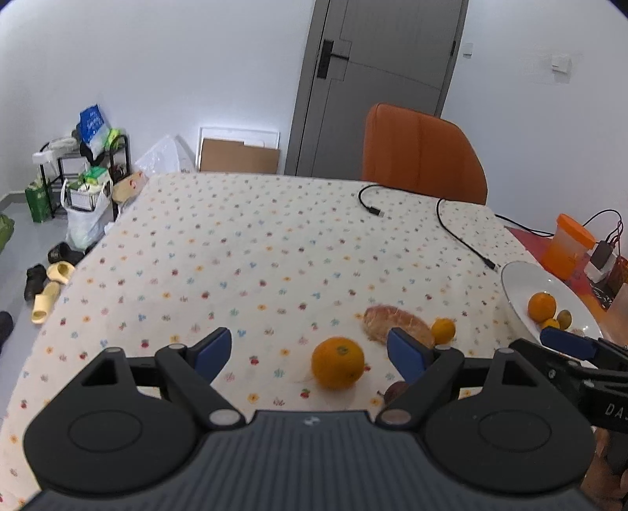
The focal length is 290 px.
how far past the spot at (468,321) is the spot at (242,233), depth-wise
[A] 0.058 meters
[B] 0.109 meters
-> [A]
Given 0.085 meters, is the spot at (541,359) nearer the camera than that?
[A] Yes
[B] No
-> [B]
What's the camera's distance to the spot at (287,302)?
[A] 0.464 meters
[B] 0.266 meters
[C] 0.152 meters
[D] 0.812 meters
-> [B]
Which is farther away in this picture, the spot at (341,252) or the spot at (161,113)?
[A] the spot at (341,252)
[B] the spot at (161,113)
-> [B]
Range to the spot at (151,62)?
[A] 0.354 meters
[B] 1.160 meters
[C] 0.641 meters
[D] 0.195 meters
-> [B]
